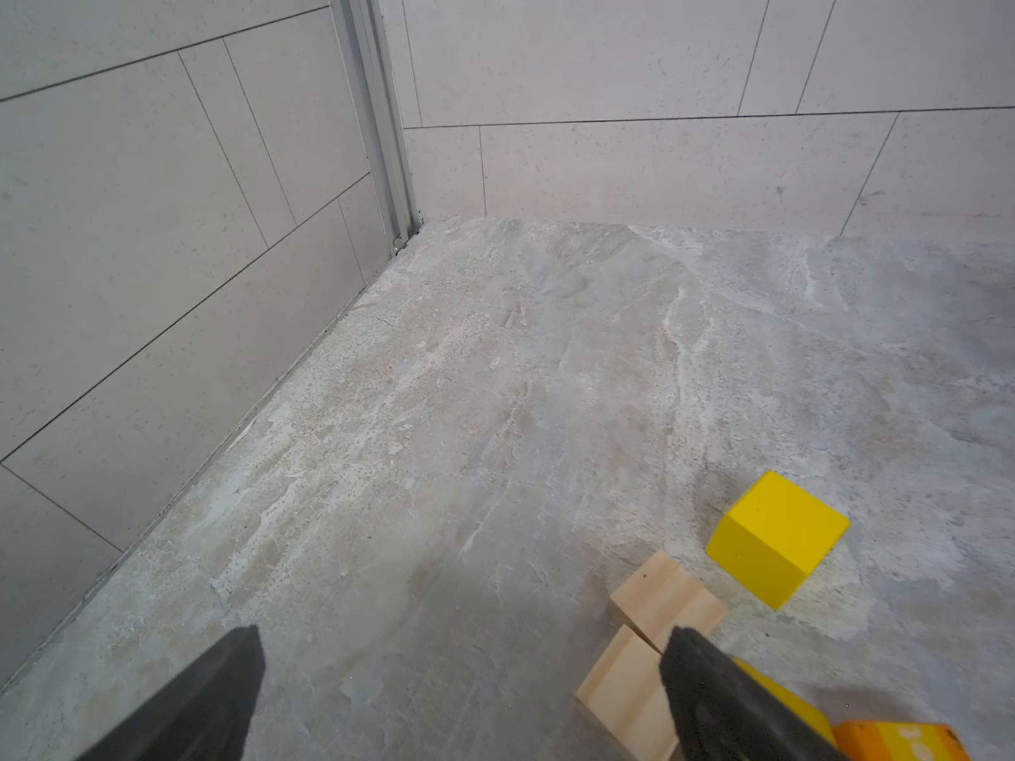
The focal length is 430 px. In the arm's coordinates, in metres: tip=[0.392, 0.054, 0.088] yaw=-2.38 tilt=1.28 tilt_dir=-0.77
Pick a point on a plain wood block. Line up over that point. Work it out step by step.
Plain wood block: pixel (661, 600)
Where the gripper would land: (488, 742)
Gap right in the picture ≈ 0.068 m
Gap up in the picture ≈ 0.036 m
Picture right, in the arm's axes = (cos(yaw), sin(yaw)) = (cos(-2.38), sin(-2.38)) = (-0.724, -0.690)
Picture up, in the arm's axes = (-sin(yaw), cos(yaw)) = (0.690, -0.724)
Move = gap right · picture right + gap up · picture up = 0.068 · (-0.724, -0.690) + 0.036 · (0.690, -0.724) = (-0.024, -0.073) m
Target = tip + move = (0.392, 0.054) + (-0.024, -0.073) = (0.368, -0.019) m
Length of the move = √((-0.024)² + (-0.073)²) = 0.077 m
Lined up to begin with (within 0.02 m)? 0.077 ≥ 0.02, so no
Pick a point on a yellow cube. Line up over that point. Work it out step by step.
Yellow cube: pixel (775, 534)
Where the gripper would land: (488, 742)
Gap right in the picture ≈ 0.110 m
Gap up in the picture ≈ 0.049 m
Picture right, in the arm's axes = (cos(yaw), sin(yaw)) = (cos(-2.38), sin(-2.38)) = (-0.724, -0.690)
Picture up, in the arm's axes = (-sin(yaw), cos(yaw)) = (0.690, -0.724)
Move = gap right · picture right + gap up · picture up = 0.110 · (-0.724, -0.690) + 0.049 · (0.690, -0.724) = (-0.046, -0.111) m
Target = tip + move = (0.392, 0.054) + (-0.046, -0.111) = (0.346, -0.057) m
Length of the move = √((-0.046)² + (-0.111)²) = 0.120 m
Lined up to begin with (within 0.02 m)? 0.120 ≥ 0.02, so no
